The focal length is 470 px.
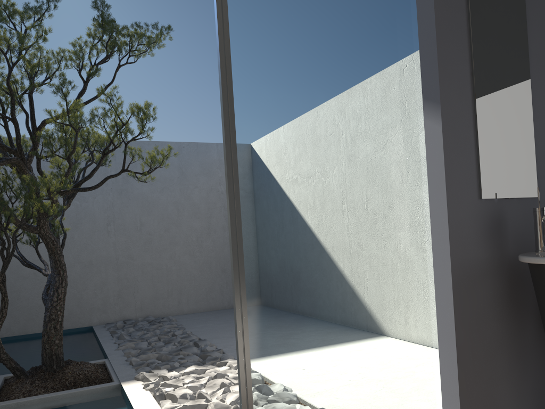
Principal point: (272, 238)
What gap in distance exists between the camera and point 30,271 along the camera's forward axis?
21.6 ft

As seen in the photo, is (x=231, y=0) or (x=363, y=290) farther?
(x=363, y=290)

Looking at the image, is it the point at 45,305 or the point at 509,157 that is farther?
the point at 45,305

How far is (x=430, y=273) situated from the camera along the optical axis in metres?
2.02

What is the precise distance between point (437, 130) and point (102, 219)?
6.01m

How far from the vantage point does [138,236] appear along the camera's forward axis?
7.22 metres

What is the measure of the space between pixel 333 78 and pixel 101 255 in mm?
5919

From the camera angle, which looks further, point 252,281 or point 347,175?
point 347,175

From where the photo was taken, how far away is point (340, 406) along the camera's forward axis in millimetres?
1813

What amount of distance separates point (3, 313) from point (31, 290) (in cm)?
301

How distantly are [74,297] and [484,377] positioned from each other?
6.14m

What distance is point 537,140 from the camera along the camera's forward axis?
2.16m

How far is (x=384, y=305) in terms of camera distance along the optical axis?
1.91m

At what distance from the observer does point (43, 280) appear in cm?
666

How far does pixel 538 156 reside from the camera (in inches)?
85.0

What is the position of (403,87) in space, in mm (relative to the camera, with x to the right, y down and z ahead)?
(551, -637, 1985)

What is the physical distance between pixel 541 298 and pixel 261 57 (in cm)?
136

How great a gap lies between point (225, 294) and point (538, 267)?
637 centimetres

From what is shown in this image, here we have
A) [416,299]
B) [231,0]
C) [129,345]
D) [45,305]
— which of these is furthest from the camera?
[129,345]

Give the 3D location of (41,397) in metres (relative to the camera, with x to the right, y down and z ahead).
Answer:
(-1.80, 1.23, 3.67)

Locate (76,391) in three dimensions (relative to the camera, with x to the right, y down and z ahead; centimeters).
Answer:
(-157, 122, 376)

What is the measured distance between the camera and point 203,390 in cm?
350

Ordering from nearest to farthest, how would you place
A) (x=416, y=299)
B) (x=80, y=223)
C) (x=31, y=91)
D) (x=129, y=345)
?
(x=416, y=299), (x=31, y=91), (x=129, y=345), (x=80, y=223)
